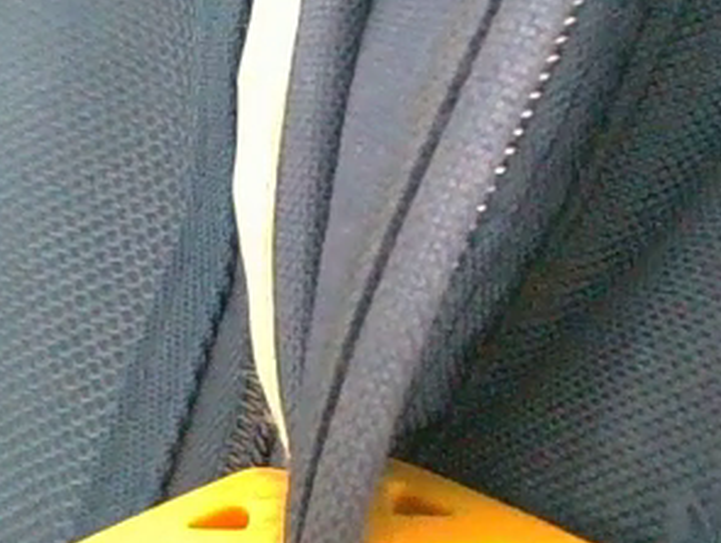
What's the distance to the spot at x=272, y=277 from the camera position?
[1] 8.1 centimetres [2] 11.5 centimetres
1
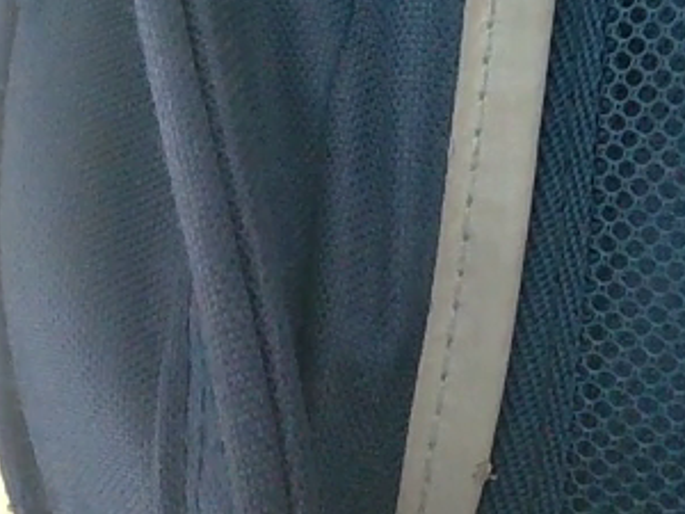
What's the distance to the spot at x=549, y=195 from the camera position?
[1] 11.4 centimetres [2] 30.6 centimetres [3] 7.0 centimetres [4] 18.7 centimetres
1
